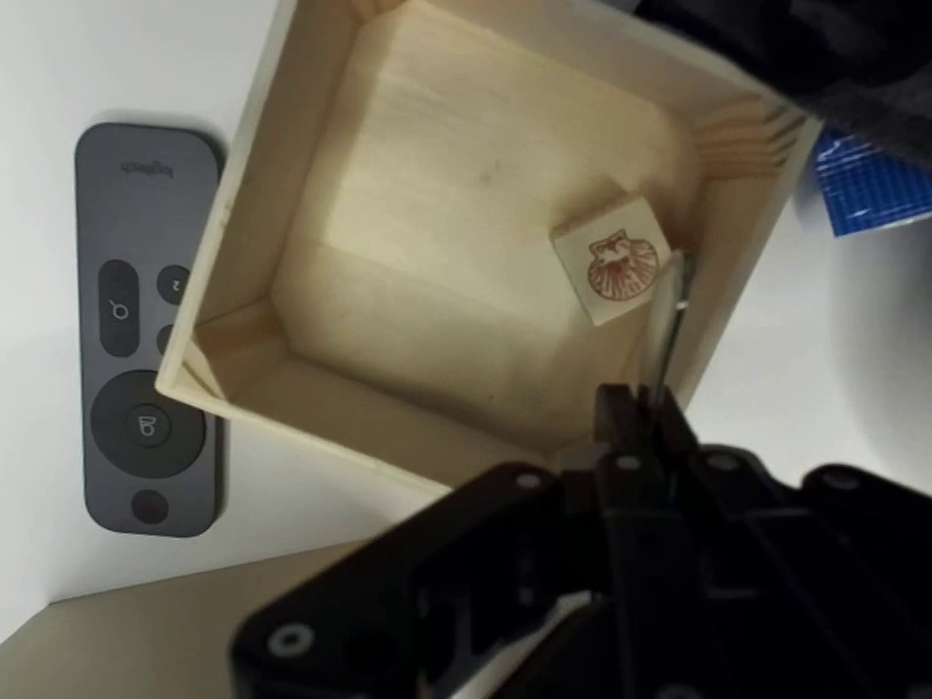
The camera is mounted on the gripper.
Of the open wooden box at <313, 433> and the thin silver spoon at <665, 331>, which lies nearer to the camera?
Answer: The thin silver spoon.
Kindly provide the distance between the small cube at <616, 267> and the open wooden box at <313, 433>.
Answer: 9.9 centimeters.
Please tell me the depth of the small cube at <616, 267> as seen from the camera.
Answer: 20.9 centimeters.
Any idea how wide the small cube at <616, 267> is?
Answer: 3.0 centimeters.
